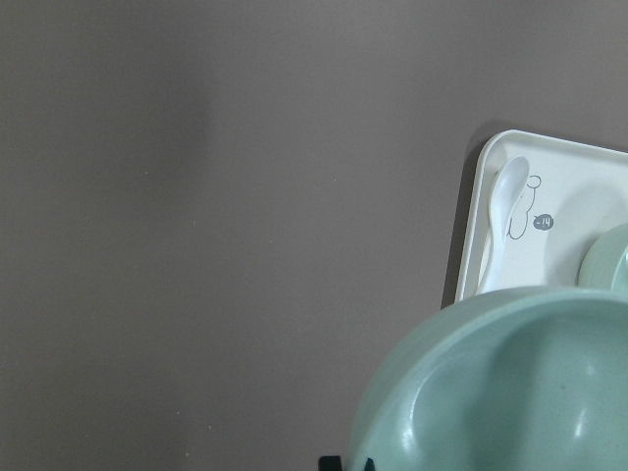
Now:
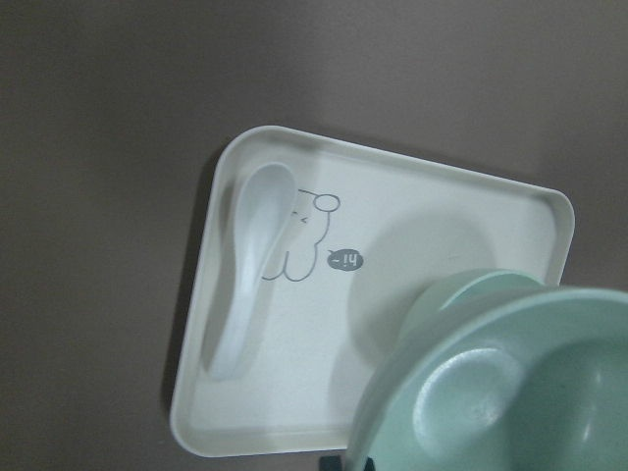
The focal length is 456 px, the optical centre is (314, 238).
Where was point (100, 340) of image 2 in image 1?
[408, 287]
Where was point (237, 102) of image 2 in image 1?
[486, 115]
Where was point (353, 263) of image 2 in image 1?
[548, 224]
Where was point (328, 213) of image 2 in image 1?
[534, 189]
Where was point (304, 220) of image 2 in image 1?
[521, 195]
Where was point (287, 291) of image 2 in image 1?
[510, 247]
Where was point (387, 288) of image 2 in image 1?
[566, 242]
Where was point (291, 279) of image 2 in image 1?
[513, 237]
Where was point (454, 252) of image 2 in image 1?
[606, 213]
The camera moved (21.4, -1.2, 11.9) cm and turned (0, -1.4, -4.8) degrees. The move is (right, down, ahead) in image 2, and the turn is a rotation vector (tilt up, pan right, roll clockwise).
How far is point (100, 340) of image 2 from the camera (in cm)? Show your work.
In image 1: (408, 287)
Lens distortion: small
Corrected for the turn = (408, 287) rotated by (0, 1.4, 4.8) degrees = (415, 295)
Disparity in x = 415 − 100 = 315 px
Pixels from centre = 415 − 314 = 101 px
Depth = (focal length × move right − pixels from centre × move ahead) ÷ disparity = (456 × 21.4 − 101 × 11.9) ÷ 315 = (9758.4 − 1201.9) ÷ 315 = 8556.5 ÷ 315 = 27.2 cm
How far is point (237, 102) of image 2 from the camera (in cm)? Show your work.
In image 1: (486, 115)
Lens distortion: small
Corrected for the turn = (486, 115) rotated by (0, 1.4, 4.8) degrees = (509, 129)
Disparity in x = 509 − 237 = 272 px
Pixels from centre = 509 − 314 = 195 px
Depth = (focal length × move right − pixels from centre × move ahead) ÷ disparity = (456 × 21.4 − 195 × 11.9) ÷ 272 = (9758.4 − 2320.5) ÷ 272 = 7437.9 ÷ 272 = 27.3 cm
